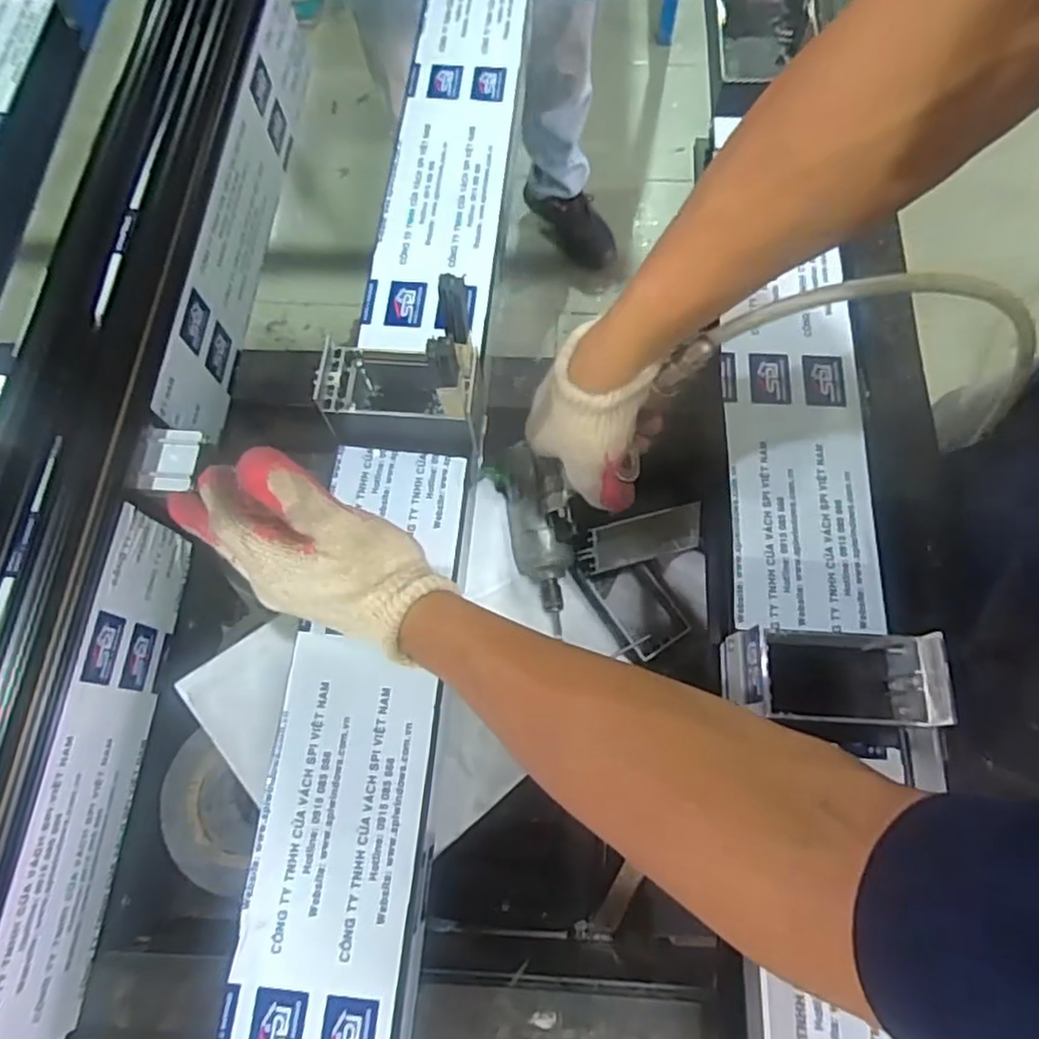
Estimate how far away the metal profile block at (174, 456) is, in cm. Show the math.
Endpoints: (139, 444), (205, 444)
Physical span ≈ 4.5 cm
Span in pixels = 205 − 139 = 66 px
Focal length ≈ 670 px
Distance from the camera = focal length × physical span / span in pixels = 670 × 4.5 / 66 = 45.7 cm
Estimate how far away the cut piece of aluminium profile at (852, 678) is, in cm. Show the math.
Endpoints: (720, 675), (950, 681)
Physical span ≈ 14.0 cm
Span in pixels = √((950 − 720)² + (681 − 675)²) = 230 px
Distance from the camera = focal length × physical span / span in pixels = 670 × 14.0 / 230 = 40.8 cm
